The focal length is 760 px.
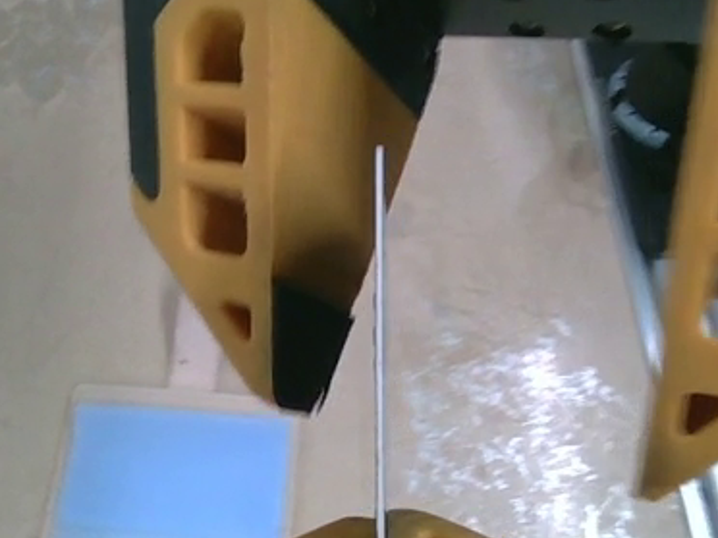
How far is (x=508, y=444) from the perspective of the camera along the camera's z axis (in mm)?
359

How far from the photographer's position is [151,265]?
1.259ft

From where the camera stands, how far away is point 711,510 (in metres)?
0.353

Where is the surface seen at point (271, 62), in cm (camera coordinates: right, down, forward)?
(-1.1, -2.7, 9.8)

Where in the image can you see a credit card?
(379, 315)

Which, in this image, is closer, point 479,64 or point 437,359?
point 437,359

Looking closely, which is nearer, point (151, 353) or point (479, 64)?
point (151, 353)

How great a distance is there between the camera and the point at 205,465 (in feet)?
1.105

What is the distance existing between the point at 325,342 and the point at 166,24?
5.3 centimetres

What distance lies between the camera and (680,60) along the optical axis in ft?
1.309

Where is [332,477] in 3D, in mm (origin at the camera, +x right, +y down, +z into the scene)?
(-12, 95, 343)

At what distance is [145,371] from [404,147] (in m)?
0.254

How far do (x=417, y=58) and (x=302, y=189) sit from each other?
0.047 m

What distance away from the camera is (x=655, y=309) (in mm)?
400

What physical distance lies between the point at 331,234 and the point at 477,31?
5.6cm

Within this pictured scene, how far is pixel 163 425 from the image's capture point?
13.55 inches

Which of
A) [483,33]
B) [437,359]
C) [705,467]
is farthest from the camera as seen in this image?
[437,359]

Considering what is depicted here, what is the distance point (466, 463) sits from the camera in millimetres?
352
